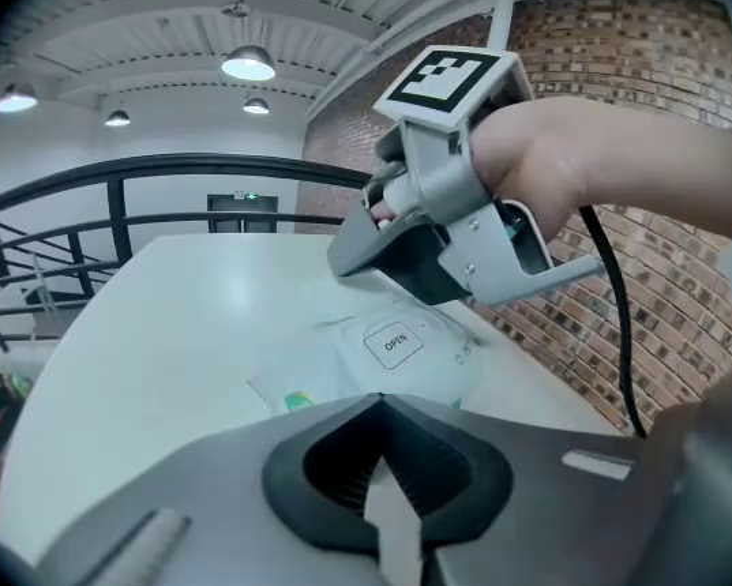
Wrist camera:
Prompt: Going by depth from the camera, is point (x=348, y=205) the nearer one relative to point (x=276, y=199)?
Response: yes

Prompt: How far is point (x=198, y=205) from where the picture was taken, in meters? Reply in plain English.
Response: The camera is 4.51 m from point (x=198, y=205).

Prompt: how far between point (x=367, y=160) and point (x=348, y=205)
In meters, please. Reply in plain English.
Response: approx 0.61 m

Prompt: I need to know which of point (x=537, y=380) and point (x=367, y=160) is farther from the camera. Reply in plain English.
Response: Point (x=367, y=160), it's more distant.

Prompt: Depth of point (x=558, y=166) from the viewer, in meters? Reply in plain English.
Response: Roughly 0.08 m.

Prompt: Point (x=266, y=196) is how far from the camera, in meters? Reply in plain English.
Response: Roughly 5.30 m from the viewpoint.

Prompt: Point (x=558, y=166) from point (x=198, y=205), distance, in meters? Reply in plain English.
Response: Close to 6.79 m.

